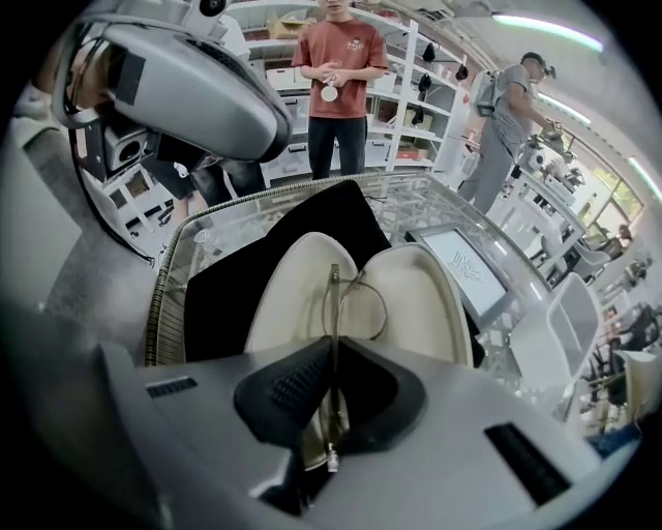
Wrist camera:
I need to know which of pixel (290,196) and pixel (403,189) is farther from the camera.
pixel (403,189)

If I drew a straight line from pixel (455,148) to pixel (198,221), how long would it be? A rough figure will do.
Just about 137 in.

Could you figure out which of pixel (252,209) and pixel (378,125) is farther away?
Farther: pixel (378,125)

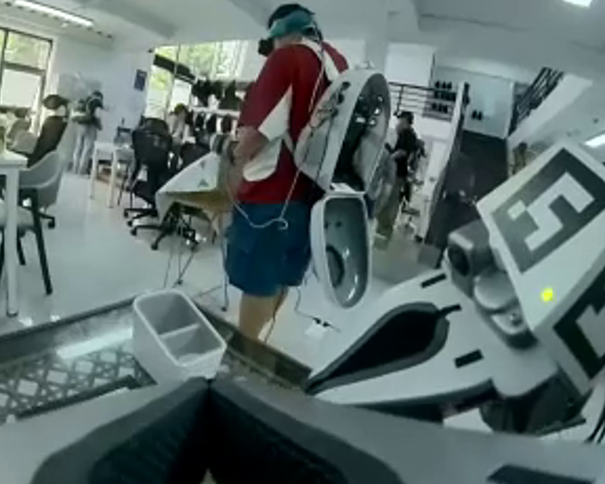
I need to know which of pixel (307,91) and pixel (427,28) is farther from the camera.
pixel (427,28)

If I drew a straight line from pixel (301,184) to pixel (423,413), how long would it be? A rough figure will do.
Just about 42 in.

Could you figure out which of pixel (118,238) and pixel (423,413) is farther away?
Farther: pixel (118,238)

